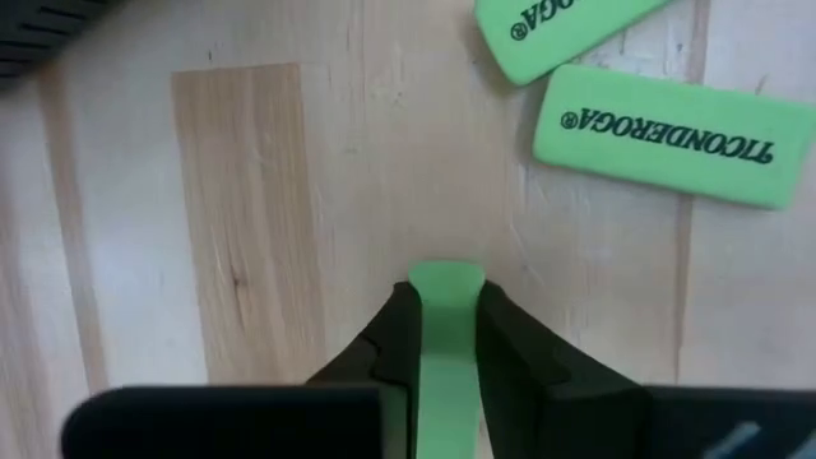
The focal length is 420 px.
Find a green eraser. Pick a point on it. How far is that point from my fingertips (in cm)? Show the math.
Where the fingertips would meet: pixel (448, 301), depth: about 10.9 cm
Green eraser: pixel (695, 139), depth: about 7.3 cm
Ahead = object depth - fingertip depth = 7.3 - 10.9 = -3.6 cm
Right of the fingertips: about 4.1 cm
Down from the fingertips: about -3.5 cm
Distance = sqrt(ahead^2 + right^2 + down^2) = sqrt((-3.6)^2 + 4.1^2 + (-3.5)^2) = 6.5 cm
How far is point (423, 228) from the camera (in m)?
0.087
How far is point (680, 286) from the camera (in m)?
0.082
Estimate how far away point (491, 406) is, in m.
0.084
